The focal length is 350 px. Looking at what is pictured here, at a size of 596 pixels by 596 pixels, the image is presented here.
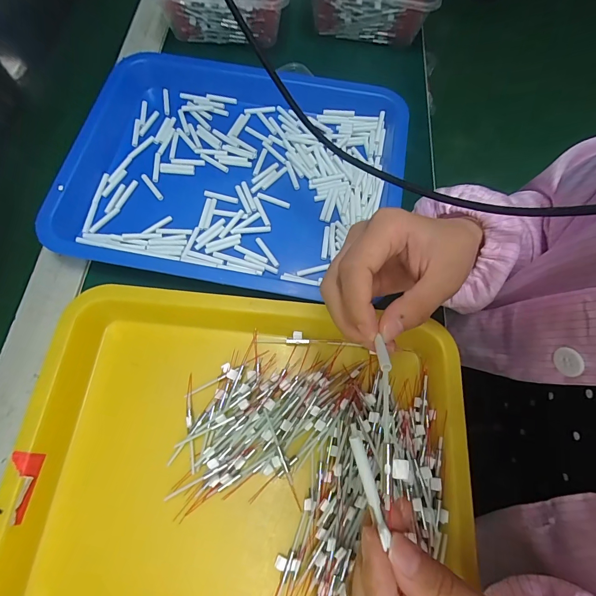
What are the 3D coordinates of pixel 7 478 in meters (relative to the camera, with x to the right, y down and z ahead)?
(-0.205, 0.127, 0.249)

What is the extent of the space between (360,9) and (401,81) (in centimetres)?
10.3

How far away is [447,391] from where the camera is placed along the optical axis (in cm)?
28.5

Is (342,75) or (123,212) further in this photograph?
(342,75)

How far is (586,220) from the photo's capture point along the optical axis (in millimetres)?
258

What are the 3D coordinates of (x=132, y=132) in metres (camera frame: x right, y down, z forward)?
(-0.187, -0.187, 0.399)

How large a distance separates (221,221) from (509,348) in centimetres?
29.3

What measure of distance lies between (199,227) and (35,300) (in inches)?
6.54

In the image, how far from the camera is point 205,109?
0.411 meters

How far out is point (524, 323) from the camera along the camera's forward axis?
0.282m

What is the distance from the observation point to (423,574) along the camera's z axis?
139mm

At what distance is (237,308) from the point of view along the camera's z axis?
0.305m

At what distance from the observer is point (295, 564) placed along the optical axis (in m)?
0.254

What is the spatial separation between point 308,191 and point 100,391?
0.901ft

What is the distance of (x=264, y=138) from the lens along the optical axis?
1.314ft

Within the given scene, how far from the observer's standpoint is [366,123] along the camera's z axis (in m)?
0.408

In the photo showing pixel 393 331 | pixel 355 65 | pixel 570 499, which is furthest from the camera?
pixel 355 65

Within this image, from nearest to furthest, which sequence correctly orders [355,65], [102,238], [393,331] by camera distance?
1. [393,331]
2. [102,238]
3. [355,65]

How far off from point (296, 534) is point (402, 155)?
0.372 m

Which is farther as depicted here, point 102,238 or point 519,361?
point 102,238

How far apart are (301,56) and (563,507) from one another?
57.9 centimetres

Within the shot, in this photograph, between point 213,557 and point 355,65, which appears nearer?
point 213,557

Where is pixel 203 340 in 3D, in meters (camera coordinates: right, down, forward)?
(-0.086, 0.039, 0.325)
